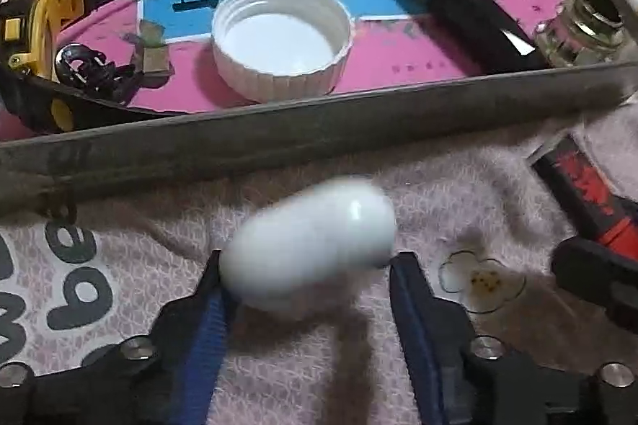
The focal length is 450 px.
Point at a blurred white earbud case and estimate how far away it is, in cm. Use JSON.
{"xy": [311, 252], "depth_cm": 10.4}
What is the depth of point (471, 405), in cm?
6.7
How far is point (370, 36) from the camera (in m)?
0.181
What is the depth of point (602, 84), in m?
0.168
